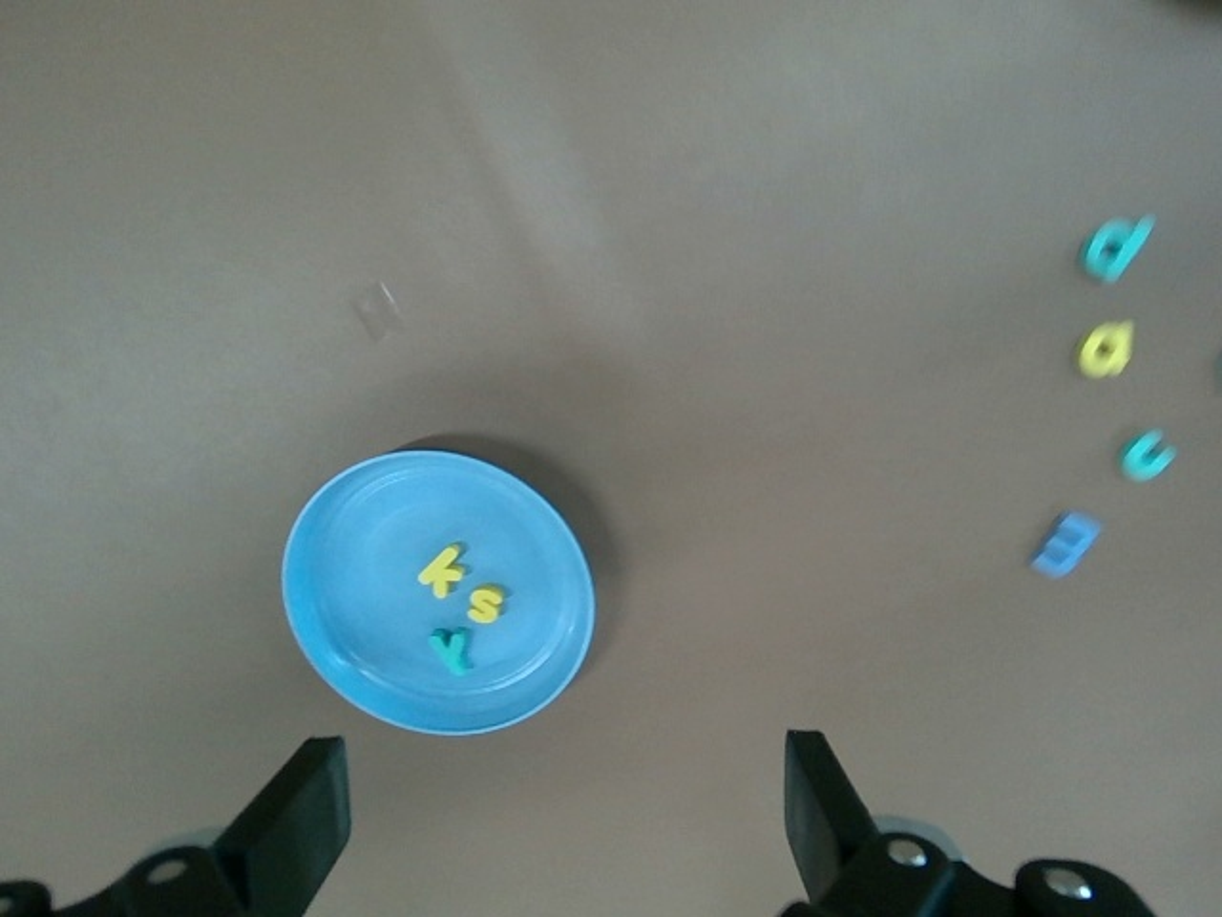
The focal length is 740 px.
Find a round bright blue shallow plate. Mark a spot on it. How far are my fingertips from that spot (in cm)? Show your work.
Where the fingertips would meet: pixel (570, 746), depth ≈ 16.4 cm
Round bright blue shallow plate: pixel (371, 530), depth ≈ 47.1 cm
Forward = object depth − fingertip depth = 47.1 − 16.4 = 30.7 cm
Right of the fingertips ≈ -14.6 cm
Down from the fingertips ≈ -2.2 cm
Distance = √(forward² + right² + down²) = √(30.7² + (-14.6)² + (-2.2)²) = 34.1 cm
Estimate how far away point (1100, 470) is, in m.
0.445
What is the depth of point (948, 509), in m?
0.457
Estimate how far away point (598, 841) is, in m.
0.545
